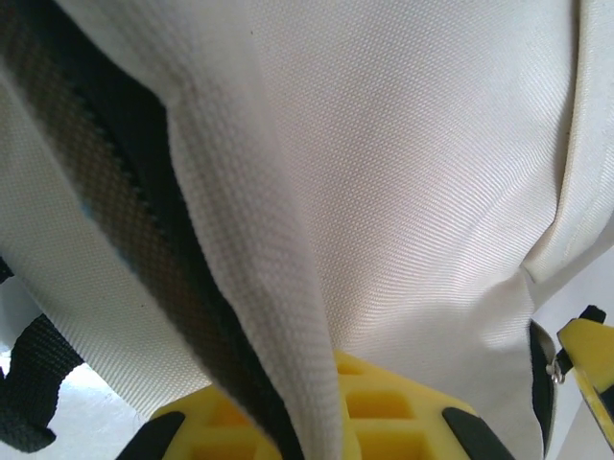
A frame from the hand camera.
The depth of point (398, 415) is 7.0 cm.
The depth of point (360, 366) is 8.0 cm.
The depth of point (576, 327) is 19.5 cm.
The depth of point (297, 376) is 5.5 cm.
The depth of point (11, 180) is 8.6 cm.
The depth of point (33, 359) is 10.2 cm.
